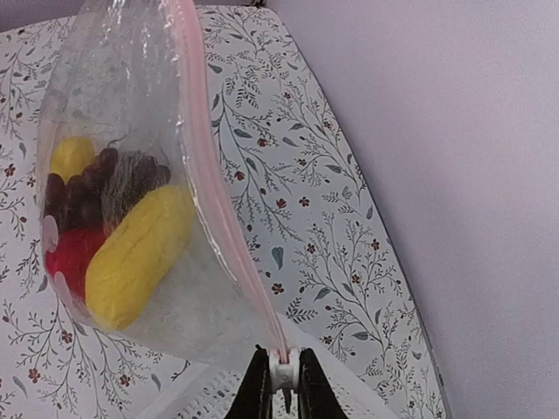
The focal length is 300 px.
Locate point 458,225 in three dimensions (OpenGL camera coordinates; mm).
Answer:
(265, -27, -391)

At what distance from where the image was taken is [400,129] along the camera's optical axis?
44.2 centimetres

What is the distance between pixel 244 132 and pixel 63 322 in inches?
15.05

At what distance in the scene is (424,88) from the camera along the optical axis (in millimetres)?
380

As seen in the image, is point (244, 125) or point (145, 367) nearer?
point (145, 367)

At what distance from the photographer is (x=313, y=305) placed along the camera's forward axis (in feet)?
1.334

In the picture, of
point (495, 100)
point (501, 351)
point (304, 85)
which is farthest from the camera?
point (304, 85)

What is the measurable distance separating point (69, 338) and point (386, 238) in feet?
1.661

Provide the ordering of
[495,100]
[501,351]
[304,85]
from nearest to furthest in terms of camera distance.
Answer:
[495,100]
[501,351]
[304,85]

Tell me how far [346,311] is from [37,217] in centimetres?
45.7

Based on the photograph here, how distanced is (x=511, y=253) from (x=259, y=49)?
1.894 feet

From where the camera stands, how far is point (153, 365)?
0.988ft

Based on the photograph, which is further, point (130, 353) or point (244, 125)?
point (244, 125)

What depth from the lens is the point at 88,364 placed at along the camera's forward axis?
0.270 meters

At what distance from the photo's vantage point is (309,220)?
45.3 centimetres

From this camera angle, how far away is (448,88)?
34.6 cm

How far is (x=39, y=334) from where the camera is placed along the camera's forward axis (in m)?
0.255

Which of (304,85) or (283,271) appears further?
(304,85)

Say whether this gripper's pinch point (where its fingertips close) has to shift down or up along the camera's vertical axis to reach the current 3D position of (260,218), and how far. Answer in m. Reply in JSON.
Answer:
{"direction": "up", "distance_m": 0.036}

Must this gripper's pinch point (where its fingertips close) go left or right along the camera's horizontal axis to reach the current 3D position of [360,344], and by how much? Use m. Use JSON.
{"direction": "right", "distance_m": 0.120}

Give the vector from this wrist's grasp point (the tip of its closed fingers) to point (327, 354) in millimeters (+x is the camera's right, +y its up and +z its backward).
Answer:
(48, -102, -190)

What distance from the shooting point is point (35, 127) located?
1.089 feet

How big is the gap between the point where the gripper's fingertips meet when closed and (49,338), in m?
0.343

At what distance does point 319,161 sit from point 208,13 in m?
0.415

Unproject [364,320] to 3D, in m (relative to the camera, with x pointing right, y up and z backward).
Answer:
(0.130, -0.176, -0.428)

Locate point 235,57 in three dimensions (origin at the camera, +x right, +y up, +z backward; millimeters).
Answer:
(-87, 289, -519)

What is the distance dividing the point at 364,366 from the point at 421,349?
0.132 meters
